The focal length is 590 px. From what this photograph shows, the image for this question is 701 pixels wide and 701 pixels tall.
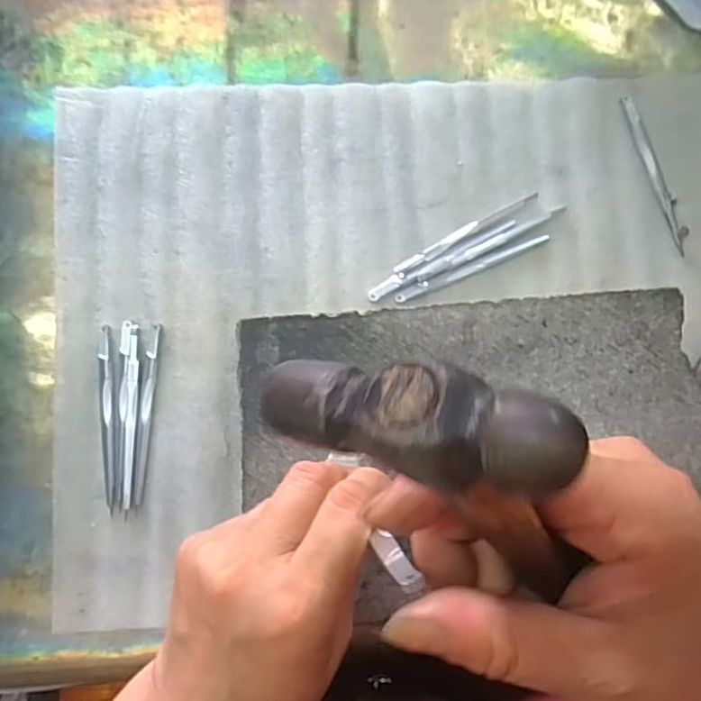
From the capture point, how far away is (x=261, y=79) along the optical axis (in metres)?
0.376

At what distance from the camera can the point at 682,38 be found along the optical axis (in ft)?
1.277

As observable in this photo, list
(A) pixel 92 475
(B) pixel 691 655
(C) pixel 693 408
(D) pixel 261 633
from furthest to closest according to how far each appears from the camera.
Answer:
(A) pixel 92 475 > (C) pixel 693 408 > (D) pixel 261 633 > (B) pixel 691 655

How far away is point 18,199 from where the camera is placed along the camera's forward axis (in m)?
0.359

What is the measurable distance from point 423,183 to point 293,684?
283 millimetres

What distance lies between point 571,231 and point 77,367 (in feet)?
1.012

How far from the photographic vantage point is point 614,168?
0.374 metres

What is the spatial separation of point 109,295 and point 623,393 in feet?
0.960

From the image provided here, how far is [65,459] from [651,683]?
303mm

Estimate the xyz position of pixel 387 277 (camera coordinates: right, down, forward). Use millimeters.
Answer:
(23, -44, 354)

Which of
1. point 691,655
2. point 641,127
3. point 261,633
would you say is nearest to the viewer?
point 691,655

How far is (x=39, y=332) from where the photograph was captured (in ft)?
1.142

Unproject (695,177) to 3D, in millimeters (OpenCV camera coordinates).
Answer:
(219, -110, 372)

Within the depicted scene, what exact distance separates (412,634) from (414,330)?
169mm

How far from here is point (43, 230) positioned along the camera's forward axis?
35.6 centimetres

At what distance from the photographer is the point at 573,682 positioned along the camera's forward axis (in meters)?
0.147

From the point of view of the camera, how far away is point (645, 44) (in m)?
0.389

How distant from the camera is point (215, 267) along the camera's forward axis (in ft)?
1.162

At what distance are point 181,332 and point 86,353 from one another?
0.056m

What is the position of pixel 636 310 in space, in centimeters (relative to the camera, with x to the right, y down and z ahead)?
(14.7, -2.1, 30.2)

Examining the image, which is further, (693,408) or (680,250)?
(680,250)

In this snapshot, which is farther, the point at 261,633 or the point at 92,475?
the point at 92,475

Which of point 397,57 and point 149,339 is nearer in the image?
point 149,339
